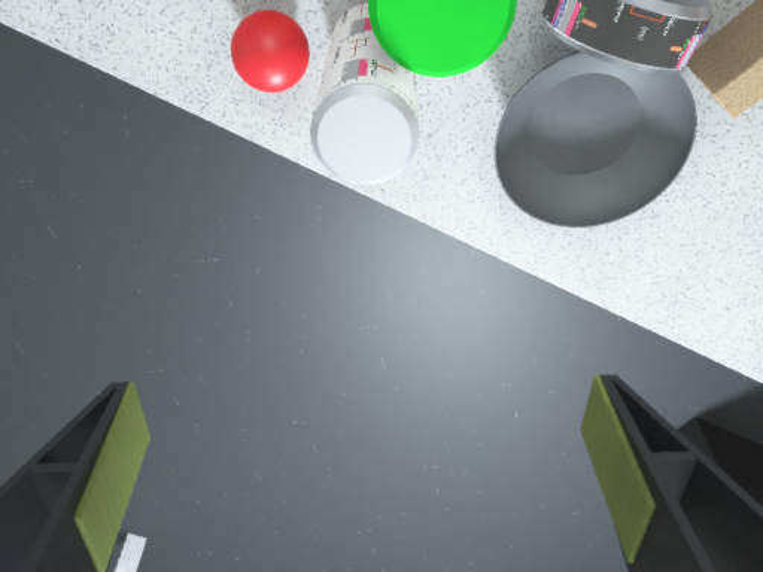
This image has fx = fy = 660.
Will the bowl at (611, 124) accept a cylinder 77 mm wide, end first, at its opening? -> Yes.
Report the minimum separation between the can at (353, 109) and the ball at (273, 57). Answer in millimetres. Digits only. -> 12
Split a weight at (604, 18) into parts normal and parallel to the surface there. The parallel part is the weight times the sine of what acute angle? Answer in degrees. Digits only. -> 32
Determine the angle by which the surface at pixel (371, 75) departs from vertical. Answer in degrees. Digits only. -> 0
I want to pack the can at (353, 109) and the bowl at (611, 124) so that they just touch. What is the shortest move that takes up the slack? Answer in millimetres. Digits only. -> 62
